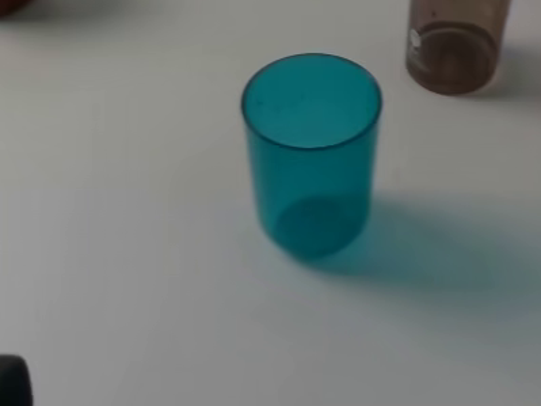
[INFO] farther-by the spot at pixel <79, 110> vs the spot at pixel <218, 321>: 98 millimetres
[INFO] depth of the spot at pixel <156, 201>: 488 millimetres
[INFO] dist the spot at pixel <218, 321> to the spot at pixel <114, 382>: 59 millimetres
[INFO] the spot at pixel <114, 382> depth: 419 millimetres
[INFO] lens-to-spot at pixel <231, 208> distance: 482 millimetres
[INFO] measured depth of the spot at pixel <326, 121>: 447 millimetres
[INFO] viewer distance to the spot at pixel <183, 337>: 432 millimetres
